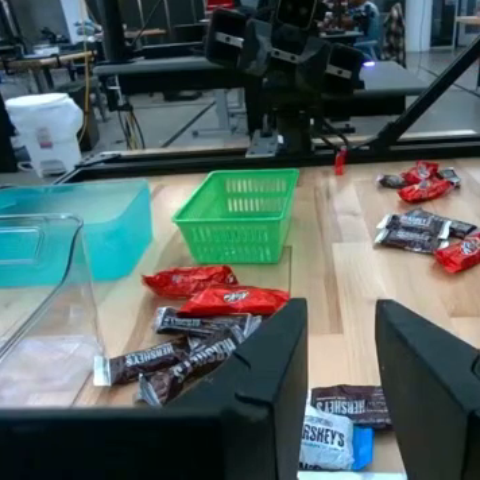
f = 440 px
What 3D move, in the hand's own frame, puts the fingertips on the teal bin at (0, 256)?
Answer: left: 30.3 cm; down: 10.1 cm; forward: 28.9 cm
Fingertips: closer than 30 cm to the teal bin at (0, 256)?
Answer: nope
